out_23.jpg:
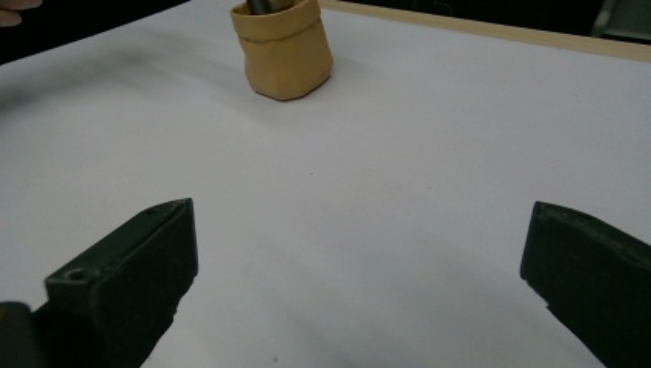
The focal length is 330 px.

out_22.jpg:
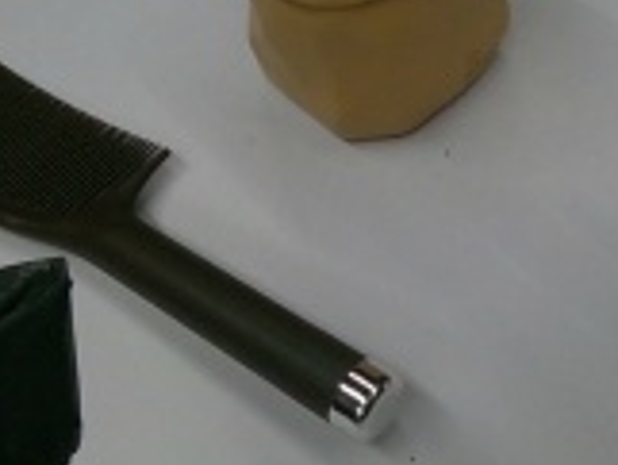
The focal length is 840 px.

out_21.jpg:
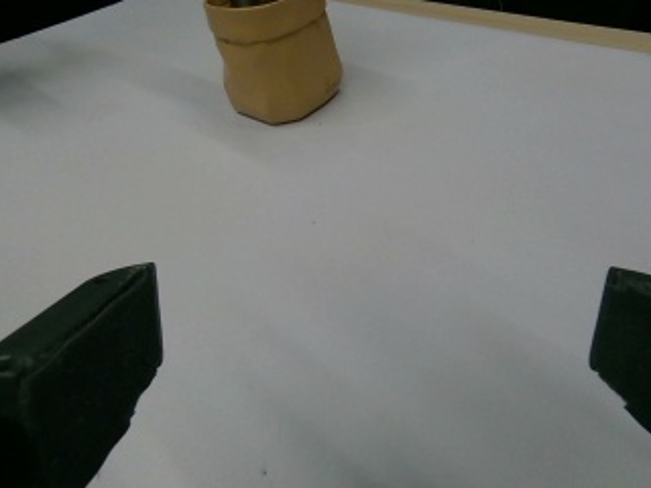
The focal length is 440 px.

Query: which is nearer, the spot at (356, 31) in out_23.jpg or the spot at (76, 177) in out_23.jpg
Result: That would be the spot at (76, 177) in out_23.jpg.
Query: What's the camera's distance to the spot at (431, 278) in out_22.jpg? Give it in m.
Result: 0.239m.
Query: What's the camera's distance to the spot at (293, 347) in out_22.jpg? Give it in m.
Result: Around 0.214m.
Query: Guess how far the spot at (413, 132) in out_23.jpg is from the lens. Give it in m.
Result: The camera is 0.253m from the spot at (413, 132) in out_23.jpg.
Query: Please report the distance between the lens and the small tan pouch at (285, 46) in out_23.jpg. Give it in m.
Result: Depth: 0.279m.
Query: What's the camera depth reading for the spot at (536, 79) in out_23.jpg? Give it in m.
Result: Roughly 0.285m.
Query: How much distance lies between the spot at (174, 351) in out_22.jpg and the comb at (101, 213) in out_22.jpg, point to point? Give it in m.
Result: Roughly 0.049m in a straight line.
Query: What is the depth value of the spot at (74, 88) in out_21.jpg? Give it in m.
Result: The camera is 0.409m from the spot at (74, 88) in out_21.jpg.
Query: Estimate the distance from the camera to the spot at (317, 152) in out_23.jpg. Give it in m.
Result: Estimated at 0.252m.
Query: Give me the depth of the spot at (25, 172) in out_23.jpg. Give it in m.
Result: 0.285m from the camera.
